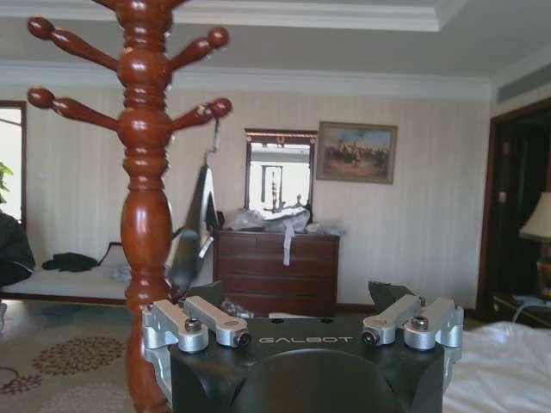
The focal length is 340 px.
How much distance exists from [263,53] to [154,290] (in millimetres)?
2999

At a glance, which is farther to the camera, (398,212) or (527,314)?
(398,212)

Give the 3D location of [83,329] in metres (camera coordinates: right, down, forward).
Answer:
(-1.670, 1.033, 2.903)

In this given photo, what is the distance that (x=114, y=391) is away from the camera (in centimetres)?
206.2

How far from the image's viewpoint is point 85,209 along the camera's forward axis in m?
3.675

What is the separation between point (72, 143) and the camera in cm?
364.7

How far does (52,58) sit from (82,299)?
2456 millimetres

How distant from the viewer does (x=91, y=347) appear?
8.584 ft

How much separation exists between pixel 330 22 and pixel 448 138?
6.111 feet

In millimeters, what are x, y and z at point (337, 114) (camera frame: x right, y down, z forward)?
(640, -1010, 3576)

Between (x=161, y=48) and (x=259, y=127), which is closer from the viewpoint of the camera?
(x=161, y=48)

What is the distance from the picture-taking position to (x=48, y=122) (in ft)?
11.961

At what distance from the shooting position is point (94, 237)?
368.7 centimetres

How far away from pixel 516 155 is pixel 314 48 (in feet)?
7.547

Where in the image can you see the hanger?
(196, 225)

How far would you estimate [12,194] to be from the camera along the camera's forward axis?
370.6 cm

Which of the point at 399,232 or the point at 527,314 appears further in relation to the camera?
the point at 399,232

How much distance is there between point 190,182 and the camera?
361.1 centimetres
